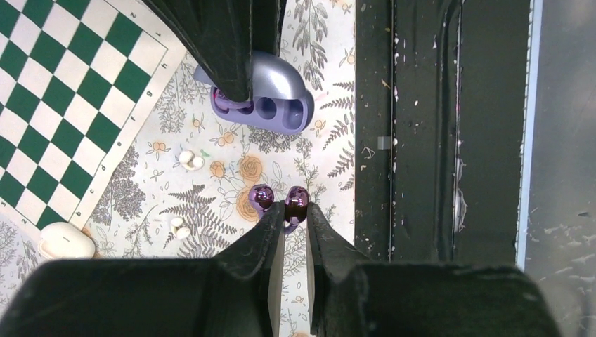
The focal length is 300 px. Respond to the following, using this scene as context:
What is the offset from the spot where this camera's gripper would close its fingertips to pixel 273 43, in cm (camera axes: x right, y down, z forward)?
(-1.1, -8.5, 0.7)

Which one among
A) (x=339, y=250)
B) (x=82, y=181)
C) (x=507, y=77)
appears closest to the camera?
(x=339, y=250)

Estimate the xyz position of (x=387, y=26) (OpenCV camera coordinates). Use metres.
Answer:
(0.089, -0.147, 0.302)

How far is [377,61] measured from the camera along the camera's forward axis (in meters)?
0.31

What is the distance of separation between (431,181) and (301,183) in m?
0.14

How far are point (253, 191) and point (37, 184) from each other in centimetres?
40.2

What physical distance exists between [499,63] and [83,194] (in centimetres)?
49.2

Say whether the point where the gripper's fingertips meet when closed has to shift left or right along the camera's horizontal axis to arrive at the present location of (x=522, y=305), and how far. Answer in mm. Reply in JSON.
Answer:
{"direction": "right", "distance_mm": 25}

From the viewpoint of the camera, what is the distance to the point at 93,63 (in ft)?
1.17

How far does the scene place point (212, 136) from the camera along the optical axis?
1.124ft

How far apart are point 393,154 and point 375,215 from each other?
2.72 inches

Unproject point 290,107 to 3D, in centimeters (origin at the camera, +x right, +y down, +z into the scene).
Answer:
(-0.5, -3.6, 16.8)

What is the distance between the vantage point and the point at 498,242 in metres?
0.30

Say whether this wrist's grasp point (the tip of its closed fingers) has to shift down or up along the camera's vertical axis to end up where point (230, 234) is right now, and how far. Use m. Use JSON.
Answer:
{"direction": "down", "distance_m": 0.055}

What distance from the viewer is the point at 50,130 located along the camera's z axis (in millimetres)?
376

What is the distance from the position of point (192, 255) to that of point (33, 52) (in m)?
0.32

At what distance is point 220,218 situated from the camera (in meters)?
0.35

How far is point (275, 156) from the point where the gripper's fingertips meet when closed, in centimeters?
18.9

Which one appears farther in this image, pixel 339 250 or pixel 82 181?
pixel 82 181

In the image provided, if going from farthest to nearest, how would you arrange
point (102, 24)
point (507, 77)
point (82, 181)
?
point (82, 181) > point (102, 24) > point (507, 77)

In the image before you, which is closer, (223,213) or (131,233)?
(223,213)

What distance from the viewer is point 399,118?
30.6cm

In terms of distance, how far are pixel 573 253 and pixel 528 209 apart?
0.06 m

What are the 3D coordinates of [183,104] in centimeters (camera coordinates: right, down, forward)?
(-13.3, -7.6, 34.4)

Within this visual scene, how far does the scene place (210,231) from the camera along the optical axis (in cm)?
35.7

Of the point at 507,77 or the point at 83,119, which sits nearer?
the point at 507,77

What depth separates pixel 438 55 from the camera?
0.961ft
